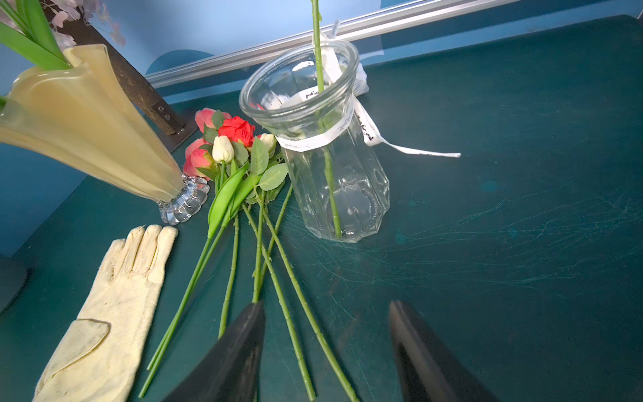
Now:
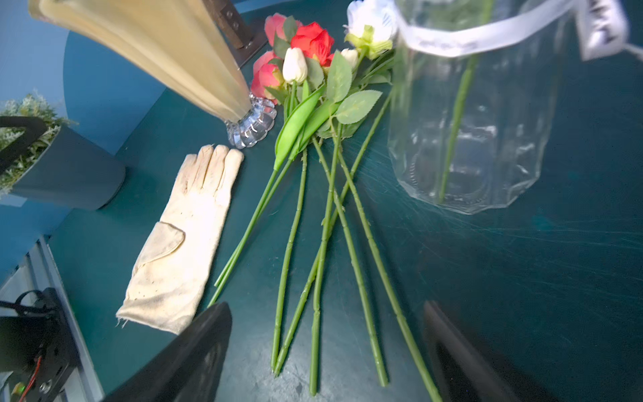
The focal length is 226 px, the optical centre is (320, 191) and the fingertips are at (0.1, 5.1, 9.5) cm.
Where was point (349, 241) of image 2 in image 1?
[276, 285]
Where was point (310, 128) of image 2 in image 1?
[239, 197]
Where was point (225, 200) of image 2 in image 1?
[159, 277]
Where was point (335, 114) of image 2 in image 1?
[258, 183]
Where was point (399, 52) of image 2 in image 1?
[281, 146]
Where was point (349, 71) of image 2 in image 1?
[266, 151]
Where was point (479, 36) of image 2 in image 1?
[308, 142]
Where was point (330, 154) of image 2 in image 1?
[257, 216]
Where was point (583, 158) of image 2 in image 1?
[415, 192]
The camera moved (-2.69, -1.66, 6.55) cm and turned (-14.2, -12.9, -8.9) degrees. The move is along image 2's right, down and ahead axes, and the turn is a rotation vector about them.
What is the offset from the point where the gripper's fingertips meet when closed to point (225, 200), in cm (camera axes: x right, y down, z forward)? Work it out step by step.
In image 1: (159, 277)
Lens distortion: small
With the camera's turn undone = (159, 277) rotated by (14.2, 12.9, 8.9) degrees = (226, 193)
Shift in y = 193 - 200 = -7 px, too small to triangulate
Depth ≈ 31.8 cm
Right of the camera ≈ -13.5 cm
Down from the camera ≈ 1.1 cm
Offset = (right, down, depth) - fingertips = (-13.5, 1.1, 31.8) - (0.1, 5.1, 9.5) = (-13.6, -4.0, 22.3) cm
Is that point where the fingertips would close? no
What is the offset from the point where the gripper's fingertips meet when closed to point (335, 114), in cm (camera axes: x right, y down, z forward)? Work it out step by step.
In image 1: (258, 183)
Lens distortion: small
With the camera's turn undone = (258, 183) rotated by (14.2, 12.9, 8.9) degrees = (315, 121)
Shift in x = 315 - 335 = -20 px
Pixels from centre = 315 - 320 = -5 px
Depth = (focal length × move right - pixels from centre × move ahead) / shift = (226 × (-2.69) - (-5) × 6.55) / (-20) = (-607.94 - (-32.75)) / (-20) = -575.19 / (-20) = 28.8 cm
Right of the camera ≈ 1.9 cm
Down from the camera ≈ -9.2 cm
Offset = (right, down, depth) - fingertips = (1.9, -9.2, 28.8) - (0.1, 5.1, 9.5) = (1.8, -14.3, 19.3) cm
Is that point where the fingertips would close? no
